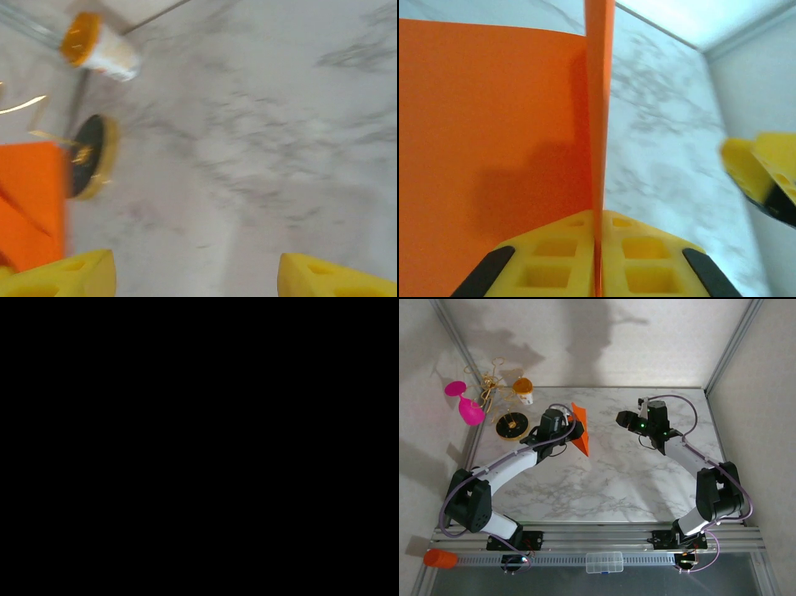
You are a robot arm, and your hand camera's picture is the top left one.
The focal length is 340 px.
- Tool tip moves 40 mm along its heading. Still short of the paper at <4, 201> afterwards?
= Yes
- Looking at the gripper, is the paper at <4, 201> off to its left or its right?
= left
